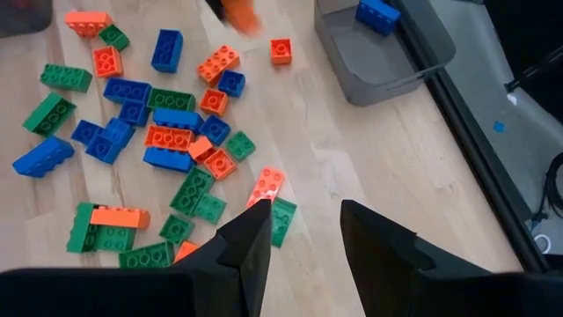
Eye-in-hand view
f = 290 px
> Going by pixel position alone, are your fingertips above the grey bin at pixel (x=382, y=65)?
No.
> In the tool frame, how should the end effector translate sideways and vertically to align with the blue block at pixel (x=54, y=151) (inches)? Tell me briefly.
Shift 13.1 in left and 2.8 in down.
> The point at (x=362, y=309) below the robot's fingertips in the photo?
Yes.
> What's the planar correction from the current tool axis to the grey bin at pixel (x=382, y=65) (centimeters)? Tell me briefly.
Go 14.8 cm right and 3.7 cm up.
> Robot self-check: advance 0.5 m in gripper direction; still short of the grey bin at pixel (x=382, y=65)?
no
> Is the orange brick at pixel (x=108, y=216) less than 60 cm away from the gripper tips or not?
yes
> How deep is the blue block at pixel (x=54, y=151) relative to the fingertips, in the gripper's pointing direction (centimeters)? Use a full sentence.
Depth-wise, along the approach, the blue block at pixel (x=54, y=151) lies in front of the fingers by 27.8 cm.
